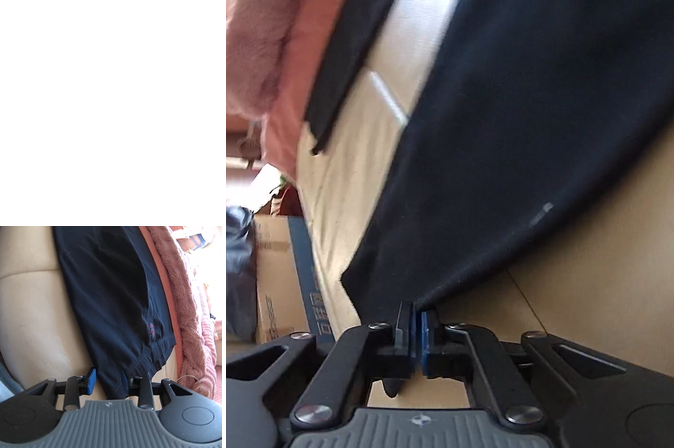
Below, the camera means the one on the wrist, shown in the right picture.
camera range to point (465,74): 161 mm.
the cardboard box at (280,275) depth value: 1063 mm.
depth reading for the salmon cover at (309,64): 436 mm.
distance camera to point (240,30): 400 mm.
